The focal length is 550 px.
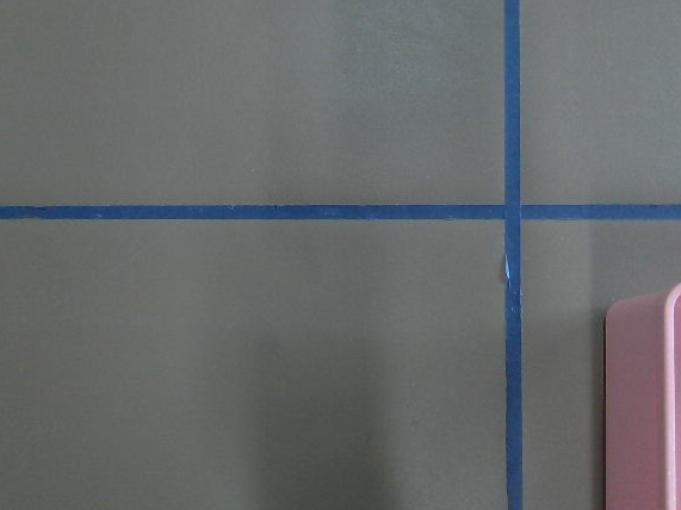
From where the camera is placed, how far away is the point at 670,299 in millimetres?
255

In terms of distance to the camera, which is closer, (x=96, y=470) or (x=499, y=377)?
(x=499, y=377)

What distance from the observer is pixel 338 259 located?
14.82 inches

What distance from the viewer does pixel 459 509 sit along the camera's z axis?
356 mm

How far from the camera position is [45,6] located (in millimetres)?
414

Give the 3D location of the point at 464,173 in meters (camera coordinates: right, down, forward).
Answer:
(0.084, -0.055, 0.372)

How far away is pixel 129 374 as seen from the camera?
1.265ft

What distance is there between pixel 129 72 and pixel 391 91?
0.631 feet

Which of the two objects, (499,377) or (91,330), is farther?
(91,330)

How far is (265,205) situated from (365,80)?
112 millimetres

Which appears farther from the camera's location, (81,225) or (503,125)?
(81,225)

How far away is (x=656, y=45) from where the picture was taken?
0.36 m

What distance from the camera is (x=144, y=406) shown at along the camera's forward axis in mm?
383

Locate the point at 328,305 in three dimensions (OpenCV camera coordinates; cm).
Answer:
(-0.8, 3.4, 37.5)

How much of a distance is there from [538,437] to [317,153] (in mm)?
238

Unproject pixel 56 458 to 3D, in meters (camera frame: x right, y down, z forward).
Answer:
(-0.199, 0.142, 0.386)

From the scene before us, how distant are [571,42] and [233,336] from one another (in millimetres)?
305

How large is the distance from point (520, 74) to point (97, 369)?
357 millimetres

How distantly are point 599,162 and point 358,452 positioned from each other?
9.80 inches

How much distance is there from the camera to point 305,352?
0.37 meters

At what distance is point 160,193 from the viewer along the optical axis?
1.290 ft
